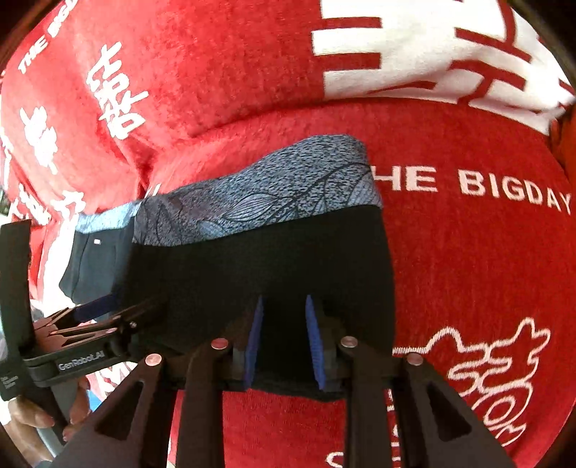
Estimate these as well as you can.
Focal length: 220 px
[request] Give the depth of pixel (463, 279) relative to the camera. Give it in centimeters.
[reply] I'd say 11.6 cm.
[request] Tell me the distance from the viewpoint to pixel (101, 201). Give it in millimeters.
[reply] The camera is 370 mm from pixel (101, 201).
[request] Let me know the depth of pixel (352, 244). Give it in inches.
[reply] Somewhere near 5.1 in.
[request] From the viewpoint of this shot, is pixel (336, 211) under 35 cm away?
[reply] yes
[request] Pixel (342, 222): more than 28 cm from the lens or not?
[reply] no
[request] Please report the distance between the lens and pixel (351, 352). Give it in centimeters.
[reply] About 7.2 cm from the camera.
